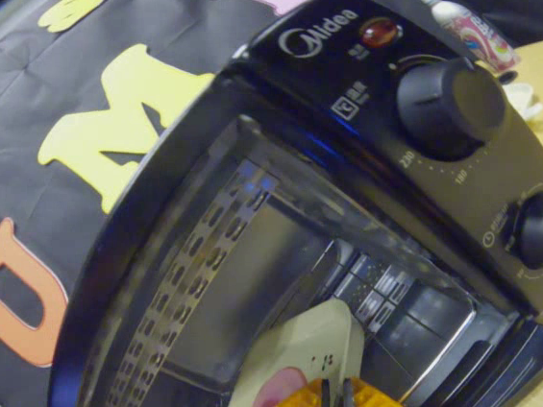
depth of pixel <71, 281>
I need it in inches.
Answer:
21.0 in
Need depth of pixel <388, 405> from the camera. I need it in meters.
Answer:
0.089 m
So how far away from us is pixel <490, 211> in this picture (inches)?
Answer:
3.5 in
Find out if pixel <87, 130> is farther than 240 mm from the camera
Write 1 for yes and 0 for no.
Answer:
1
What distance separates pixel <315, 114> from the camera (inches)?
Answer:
3.3 in
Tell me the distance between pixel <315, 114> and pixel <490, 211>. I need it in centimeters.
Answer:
6.9 cm
